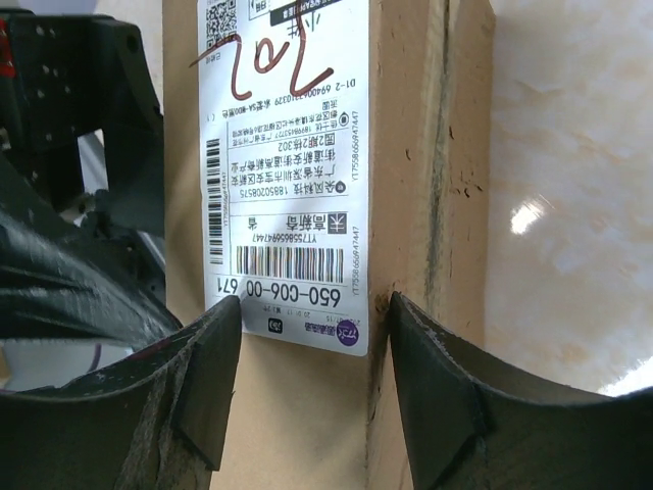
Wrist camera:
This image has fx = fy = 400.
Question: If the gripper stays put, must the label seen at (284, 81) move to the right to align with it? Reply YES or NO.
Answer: YES

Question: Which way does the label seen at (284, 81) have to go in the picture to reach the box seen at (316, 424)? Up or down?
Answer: Down

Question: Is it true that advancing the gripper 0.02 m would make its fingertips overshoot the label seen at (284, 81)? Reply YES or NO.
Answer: NO

